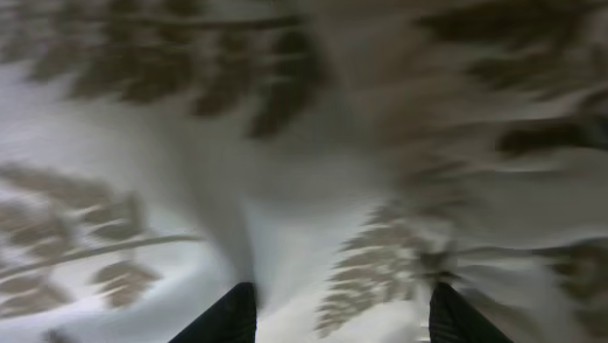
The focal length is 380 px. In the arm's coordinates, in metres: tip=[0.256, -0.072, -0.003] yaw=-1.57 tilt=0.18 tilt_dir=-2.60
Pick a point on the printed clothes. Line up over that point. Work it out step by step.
Printed clothes: at (323, 200)
Spot straight below the gripper: (339, 292)
Offset right in the picture: about -0.003 m
Offset up in the picture: about 0.029 m
Picture right, in the arm's axes = (cos(yaw), sin(yaw)) = (cos(-1.57), sin(-1.57)) = (0.001, -1.000)
Picture up, in the arm's axes = (-sin(yaw), cos(yaw)) = (1.000, 0.001)
Move = offset right * picture right + offset up * picture up = -0.003 * (0.001, -1.000) + 0.029 * (1.000, 0.001) = (0.029, 0.003) m
New position = tip + move = (0.256, -0.072) + (0.029, 0.003) = (0.285, -0.069) m
Length of the move = sqrt(0.029^2 + 0.003^2) = 0.029 m
Already lined up (within 0.02 m)? 0.029 >= 0.02, so no
